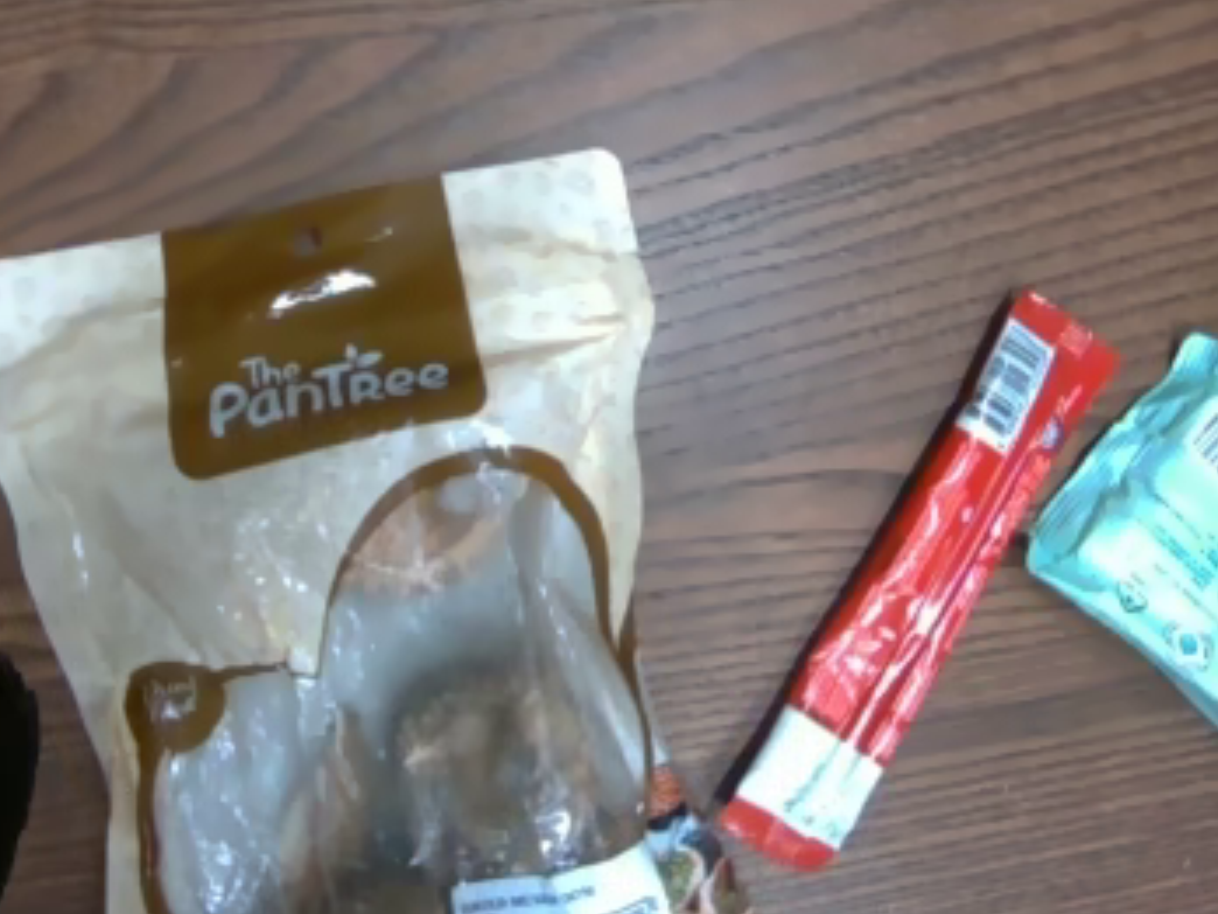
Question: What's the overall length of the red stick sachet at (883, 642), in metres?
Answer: 0.157

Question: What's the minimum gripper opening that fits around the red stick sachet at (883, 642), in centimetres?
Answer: 2.9

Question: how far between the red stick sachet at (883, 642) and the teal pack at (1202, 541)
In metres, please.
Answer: 0.087

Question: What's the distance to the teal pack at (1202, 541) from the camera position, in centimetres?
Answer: 29.0

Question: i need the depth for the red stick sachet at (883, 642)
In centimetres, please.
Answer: 28.7

